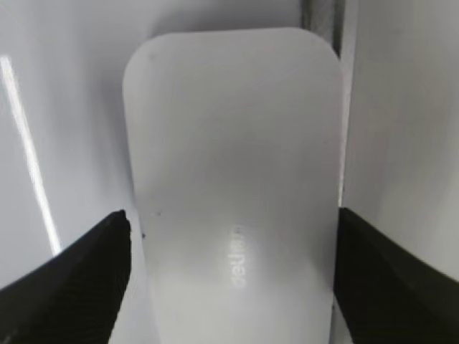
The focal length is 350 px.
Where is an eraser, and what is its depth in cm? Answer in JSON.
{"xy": [233, 179], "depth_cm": 10.0}
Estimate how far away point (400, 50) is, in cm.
12.9
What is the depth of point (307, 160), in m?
0.099
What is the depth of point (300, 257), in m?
0.108
